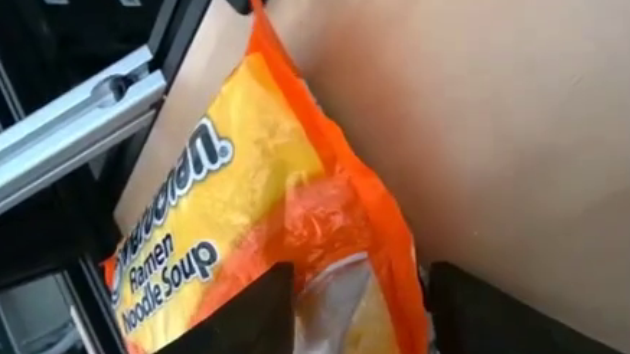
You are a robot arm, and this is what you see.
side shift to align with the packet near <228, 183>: left 3.4 centimetres
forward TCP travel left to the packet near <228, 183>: 1.1 centimetres
